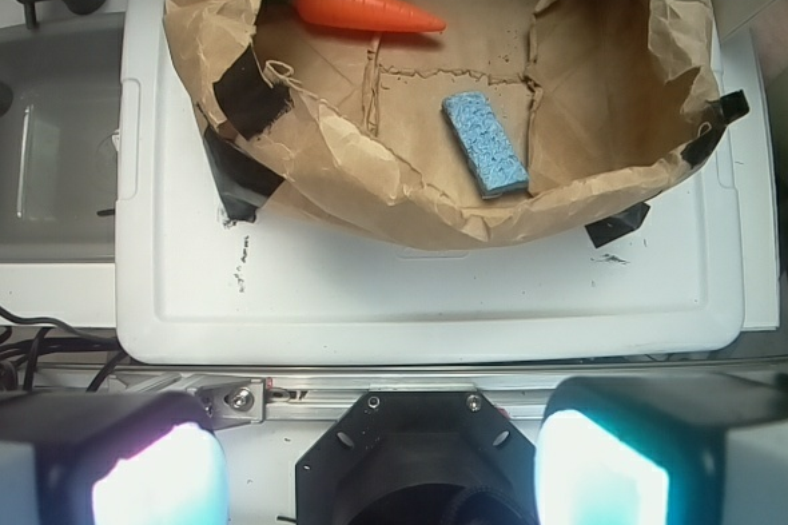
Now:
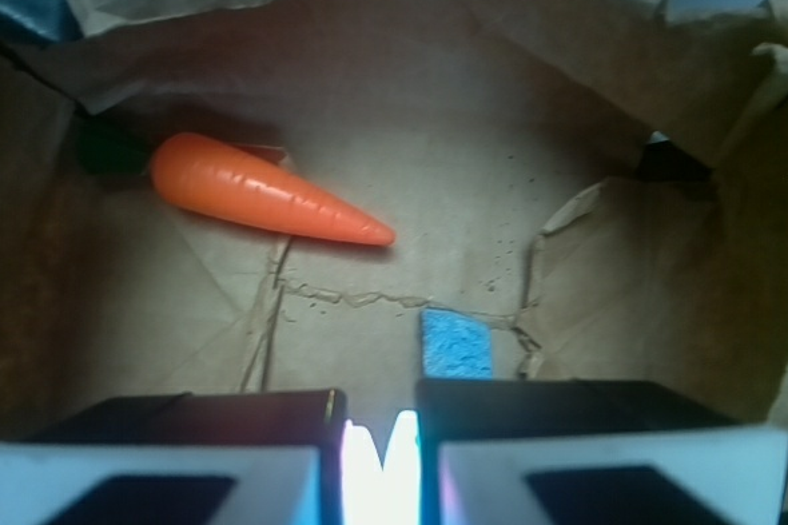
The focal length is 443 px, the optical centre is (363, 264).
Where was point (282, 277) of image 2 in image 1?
[378, 62]
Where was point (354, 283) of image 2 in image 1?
[422, 64]
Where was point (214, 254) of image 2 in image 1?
[333, 54]
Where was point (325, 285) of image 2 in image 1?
[404, 66]
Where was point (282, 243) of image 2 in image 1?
[376, 41]
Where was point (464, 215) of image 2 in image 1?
[485, 17]
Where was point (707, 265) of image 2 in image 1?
[634, 23]
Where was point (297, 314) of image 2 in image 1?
[390, 84]
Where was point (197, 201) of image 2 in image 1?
[326, 13]
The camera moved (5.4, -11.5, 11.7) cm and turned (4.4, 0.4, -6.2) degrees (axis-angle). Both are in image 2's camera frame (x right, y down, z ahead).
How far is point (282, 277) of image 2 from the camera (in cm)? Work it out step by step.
Match in image 1: (378, 62)
Lens distortion: small
With the camera's turn undone = (378, 62) rotated by (-4.4, -0.4, 6.2) degrees = (394, 104)
Disparity in y = 104 - 277 = -173 px
Pixels from centre = 104 - 264 = -160 px
Depth = (focal length * move down - pixels from centre * move ahead) / disparity = (443 * (-11.5) - (-160) * 11.7) / (-173) = (-5094.5 - (-1872)) / (-173) = -3222.5 / (-173) = 18.6 cm
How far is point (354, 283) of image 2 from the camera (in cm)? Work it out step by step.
Match in image 1: (422, 64)
Lens distortion: small
With the camera's turn undone = (422, 64) rotated by (-4.4, -0.4, 6.2) degrees = (436, 111)
Disparity in y = 111 - 283 = -172 px
Pixels from centre = 111 - 264 = -153 px
Depth = (focal length * move down - pixels from centre * move ahead) / disparity = (443 * (-11.5) - (-153) * 11.7) / (-172) = (-5094.5 - (-1790.1)) / (-172) = -3304.4 / (-172) = 19.2 cm
